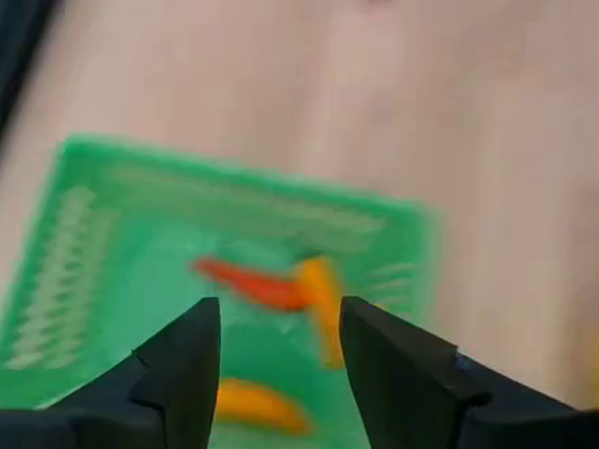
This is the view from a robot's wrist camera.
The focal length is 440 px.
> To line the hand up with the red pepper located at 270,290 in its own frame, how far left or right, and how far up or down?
Right: 0.3 centimeters / down: 3.5 centimeters
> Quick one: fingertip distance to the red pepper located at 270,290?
Around 10.0 centimeters
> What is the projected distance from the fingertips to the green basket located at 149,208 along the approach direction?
Around 11.5 centimeters
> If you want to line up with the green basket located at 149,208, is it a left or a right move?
Left
